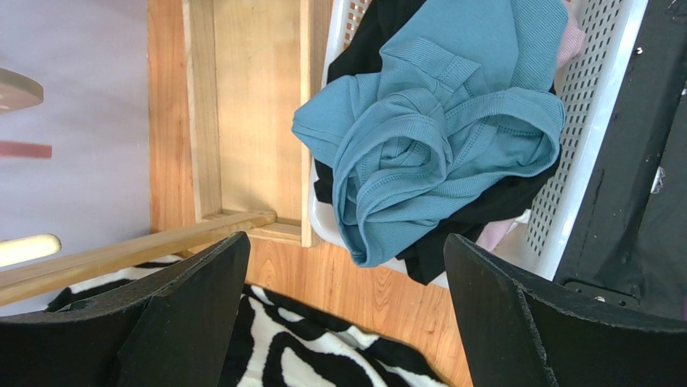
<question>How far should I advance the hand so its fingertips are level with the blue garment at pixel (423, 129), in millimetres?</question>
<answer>131 millimetres.</answer>
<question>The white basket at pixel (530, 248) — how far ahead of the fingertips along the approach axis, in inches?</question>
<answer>4.2 inches.</answer>
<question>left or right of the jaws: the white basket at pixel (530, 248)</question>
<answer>Right.</answer>
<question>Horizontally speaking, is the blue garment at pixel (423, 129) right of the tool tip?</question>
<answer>Yes.</answer>
